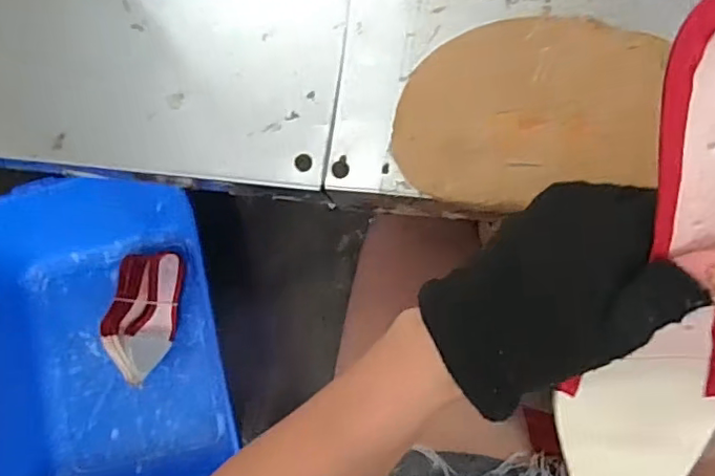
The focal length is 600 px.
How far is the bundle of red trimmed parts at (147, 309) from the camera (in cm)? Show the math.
Edges: (171, 250), (127, 382)
Real size ≈ 25.2 cm
Size in pixels = √((171 - 127)² + (382 - 250)²) = 139 px
Distance from the camera = focal length · real size / size in pixels = 600 · 25.2 / 139 = 108.8 cm
